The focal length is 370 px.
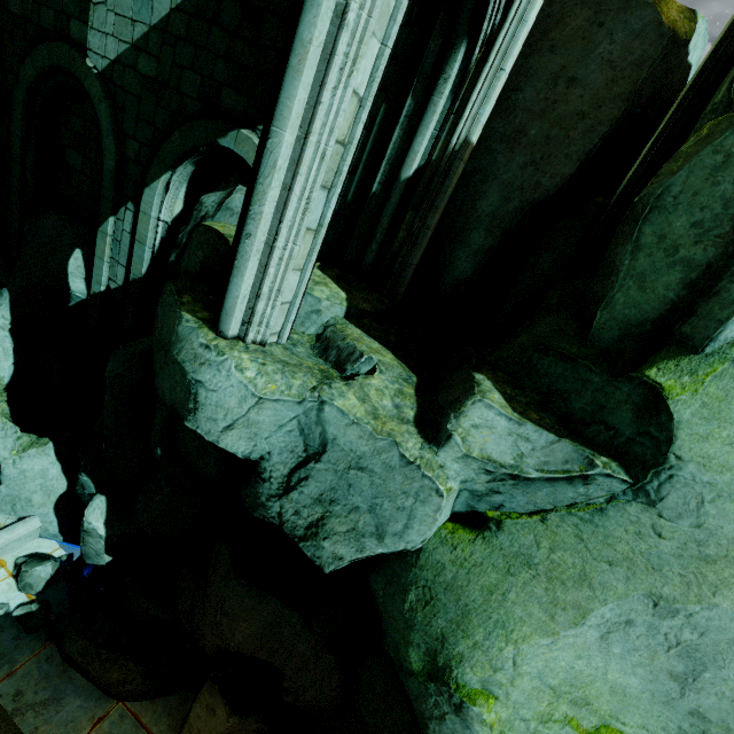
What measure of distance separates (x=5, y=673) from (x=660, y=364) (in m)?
12.6

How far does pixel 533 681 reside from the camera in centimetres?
306

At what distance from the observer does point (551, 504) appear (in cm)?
336

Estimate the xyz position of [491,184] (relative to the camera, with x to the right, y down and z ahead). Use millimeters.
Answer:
(1964, -2887, 5793)

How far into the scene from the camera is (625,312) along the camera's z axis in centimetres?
353

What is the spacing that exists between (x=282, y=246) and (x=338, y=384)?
149 centimetres

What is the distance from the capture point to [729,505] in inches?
112

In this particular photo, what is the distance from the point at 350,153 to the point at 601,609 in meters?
4.59

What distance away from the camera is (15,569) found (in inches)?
352

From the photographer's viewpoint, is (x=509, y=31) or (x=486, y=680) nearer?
(x=486, y=680)

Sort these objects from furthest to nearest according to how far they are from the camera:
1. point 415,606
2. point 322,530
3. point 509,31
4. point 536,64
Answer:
point 536,64 → point 509,31 → point 322,530 → point 415,606

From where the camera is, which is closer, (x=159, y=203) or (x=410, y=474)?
(x=410, y=474)

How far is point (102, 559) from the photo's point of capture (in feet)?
27.9

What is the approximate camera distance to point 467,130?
5.23m

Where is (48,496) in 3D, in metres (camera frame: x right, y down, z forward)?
(-8.33, 3.38, 9.60)

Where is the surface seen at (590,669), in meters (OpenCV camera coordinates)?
(1.87, 2.54, 3.08)

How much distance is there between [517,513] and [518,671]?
1239 mm

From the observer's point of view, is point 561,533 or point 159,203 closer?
point 561,533

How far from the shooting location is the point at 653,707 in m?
3.02

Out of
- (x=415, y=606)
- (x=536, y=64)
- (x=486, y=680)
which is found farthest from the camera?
(x=536, y=64)

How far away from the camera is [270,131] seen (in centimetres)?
311

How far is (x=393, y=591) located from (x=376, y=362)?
2412 millimetres

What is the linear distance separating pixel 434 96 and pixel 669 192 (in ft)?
11.1
